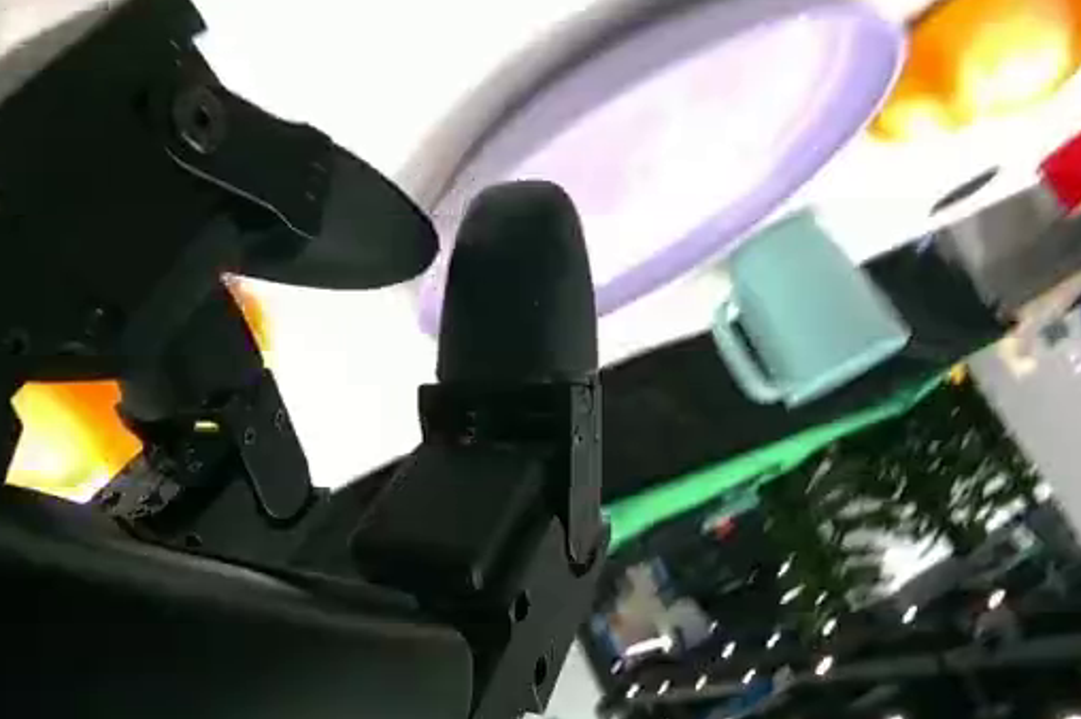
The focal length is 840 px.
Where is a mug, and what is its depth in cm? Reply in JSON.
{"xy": [811, 313], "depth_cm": 47.8}
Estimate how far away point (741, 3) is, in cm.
22.6
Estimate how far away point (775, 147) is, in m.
0.35
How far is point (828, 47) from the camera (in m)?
0.29
